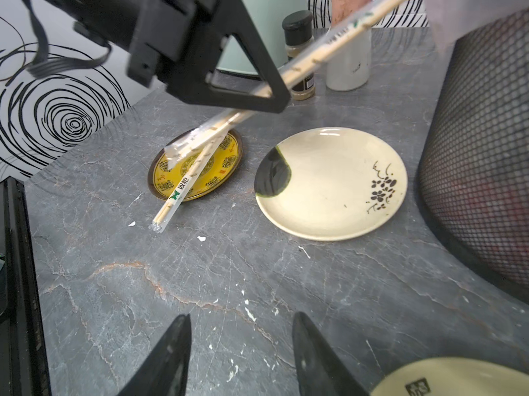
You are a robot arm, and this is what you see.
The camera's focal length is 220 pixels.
The yellow plate @ (164, 179) lies to the gripper's left.
The lateral offset of the pale plate @ (320, 195) from the gripper fingertips is 3.4 inches to the right.
The gripper's remaining advance to be level with the pale plate @ (320, 195) is 6.1 inches.
Along where the gripper points, the separation between its tips and the yellow plate @ (164, 179) is 9.9 inches.
